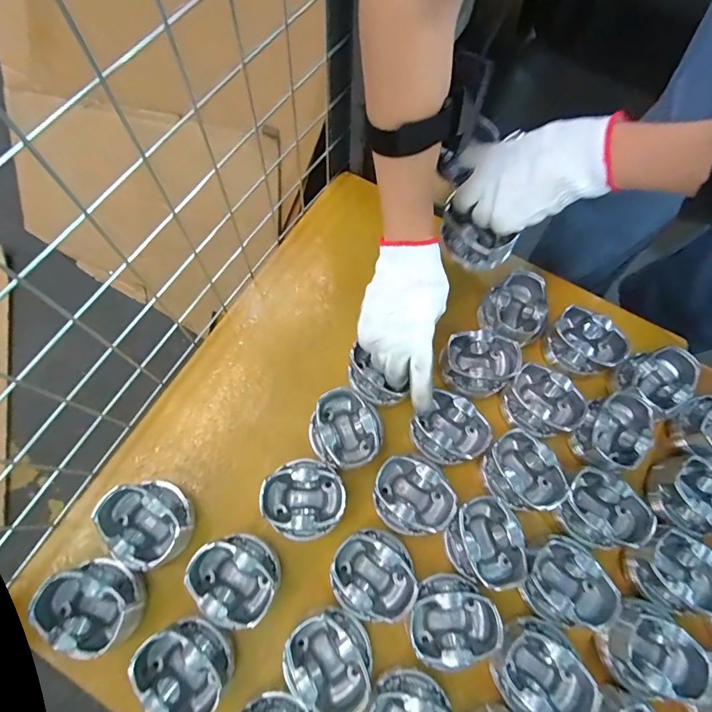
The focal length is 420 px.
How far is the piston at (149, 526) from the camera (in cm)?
41.8
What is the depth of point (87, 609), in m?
0.365
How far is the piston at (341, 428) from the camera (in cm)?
45.1
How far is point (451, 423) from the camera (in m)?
0.431
